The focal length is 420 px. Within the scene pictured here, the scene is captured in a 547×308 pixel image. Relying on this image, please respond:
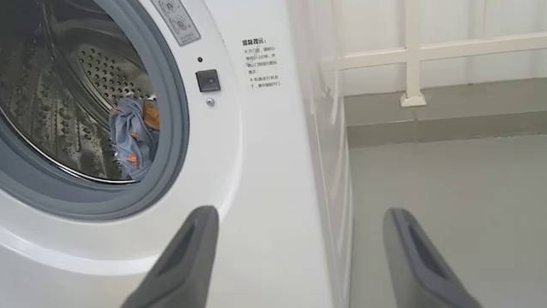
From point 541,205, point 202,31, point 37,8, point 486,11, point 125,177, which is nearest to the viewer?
point 202,31

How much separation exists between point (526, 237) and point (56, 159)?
79.2cm

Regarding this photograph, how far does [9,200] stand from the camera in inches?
21.33

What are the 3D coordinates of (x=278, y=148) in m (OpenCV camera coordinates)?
(0.005, -0.005, 0.412)

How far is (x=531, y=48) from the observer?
1044mm

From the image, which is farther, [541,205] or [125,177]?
[541,205]

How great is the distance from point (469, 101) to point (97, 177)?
37.47 inches

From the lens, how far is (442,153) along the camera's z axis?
1.043m

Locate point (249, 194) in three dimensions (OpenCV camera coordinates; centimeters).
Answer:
(-2.6, 4.3, 44.5)

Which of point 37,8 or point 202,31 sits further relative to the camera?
point 37,8

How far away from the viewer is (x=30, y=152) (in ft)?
1.864

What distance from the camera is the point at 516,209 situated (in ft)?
2.664

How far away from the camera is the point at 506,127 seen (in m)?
1.032

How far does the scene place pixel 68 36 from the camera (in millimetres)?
717

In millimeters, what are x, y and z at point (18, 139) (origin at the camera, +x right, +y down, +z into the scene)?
(-342, -19, 565)

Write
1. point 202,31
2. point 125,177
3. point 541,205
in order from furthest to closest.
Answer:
1. point 541,205
2. point 125,177
3. point 202,31

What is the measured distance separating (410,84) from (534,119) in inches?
12.44

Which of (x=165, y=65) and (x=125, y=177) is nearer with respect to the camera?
(x=165, y=65)

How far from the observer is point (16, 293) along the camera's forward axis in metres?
0.611

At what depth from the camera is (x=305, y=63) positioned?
390 millimetres

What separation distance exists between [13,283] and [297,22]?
1.791ft

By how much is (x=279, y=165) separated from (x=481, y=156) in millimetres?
766

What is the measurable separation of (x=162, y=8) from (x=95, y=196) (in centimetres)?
28.3
